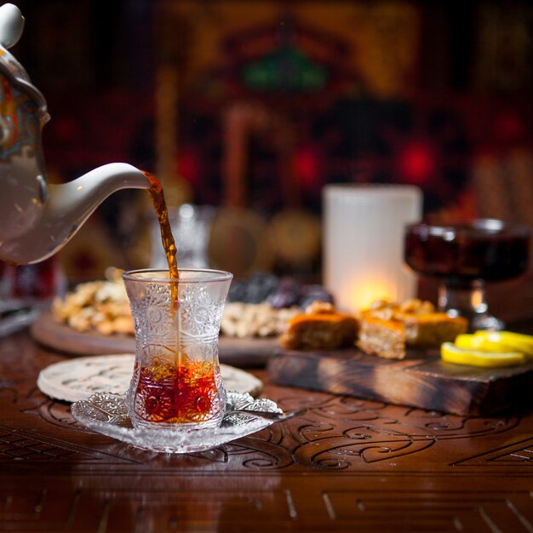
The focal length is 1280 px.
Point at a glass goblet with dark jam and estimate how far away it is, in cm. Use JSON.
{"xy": [468, 262], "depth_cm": 96.8}
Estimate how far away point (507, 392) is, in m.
0.801
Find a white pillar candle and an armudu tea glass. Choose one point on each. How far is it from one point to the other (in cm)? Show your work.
White pillar candle: pixel (367, 242), depth ~ 114.5 cm
Armudu tea glass: pixel (177, 347), depth ~ 71.7 cm
Gap in the image plane ~ 15.6 cm
Depth gap = 114.5 - 71.7 = 42.8 cm
Straight-line distance = sqrt(gap in the image plane**2 + depth gap**2) = sqrt(15.6**2 + 42.8**2) = 45.6 cm
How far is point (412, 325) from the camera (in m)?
0.873
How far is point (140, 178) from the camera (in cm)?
71.7
